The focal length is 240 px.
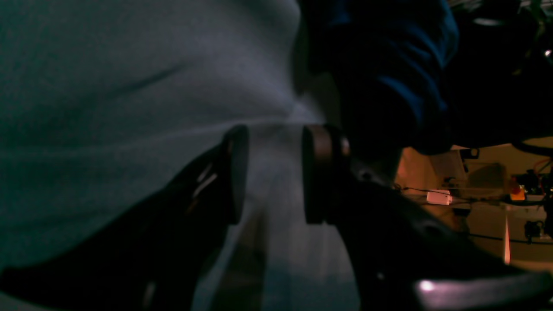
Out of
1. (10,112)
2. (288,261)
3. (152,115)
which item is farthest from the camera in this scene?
(288,261)

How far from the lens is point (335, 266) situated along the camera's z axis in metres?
0.175

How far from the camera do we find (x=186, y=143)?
0.105 meters

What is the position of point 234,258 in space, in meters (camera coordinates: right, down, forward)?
(-0.024, 0.051, 0.118)

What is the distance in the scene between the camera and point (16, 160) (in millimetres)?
69

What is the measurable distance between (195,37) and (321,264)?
0.517 feet

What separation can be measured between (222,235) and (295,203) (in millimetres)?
60

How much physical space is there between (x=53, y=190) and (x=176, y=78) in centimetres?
6.0

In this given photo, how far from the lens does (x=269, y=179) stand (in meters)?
0.136

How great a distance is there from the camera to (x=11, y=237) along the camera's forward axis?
0.068m

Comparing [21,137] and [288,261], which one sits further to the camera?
[288,261]

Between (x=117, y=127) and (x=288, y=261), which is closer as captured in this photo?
(x=117, y=127)

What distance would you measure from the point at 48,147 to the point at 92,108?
18 mm

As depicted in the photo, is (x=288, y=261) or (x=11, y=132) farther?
(x=288, y=261)

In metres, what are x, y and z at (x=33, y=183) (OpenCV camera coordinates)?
(-0.077, 0.008, 0.072)

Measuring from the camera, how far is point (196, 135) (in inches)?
4.25

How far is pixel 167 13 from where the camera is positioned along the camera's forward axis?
3.95 inches

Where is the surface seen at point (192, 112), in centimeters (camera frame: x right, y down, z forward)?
(-4.1, -2.1, 10.7)

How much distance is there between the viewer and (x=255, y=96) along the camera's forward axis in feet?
0.430

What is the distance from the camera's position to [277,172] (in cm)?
14.0

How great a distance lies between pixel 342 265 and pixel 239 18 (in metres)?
0.181

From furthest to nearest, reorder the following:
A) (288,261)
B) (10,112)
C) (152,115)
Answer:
1. (288,261)
2. (152,115)
3. (10,112)

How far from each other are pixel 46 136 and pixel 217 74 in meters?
0.069
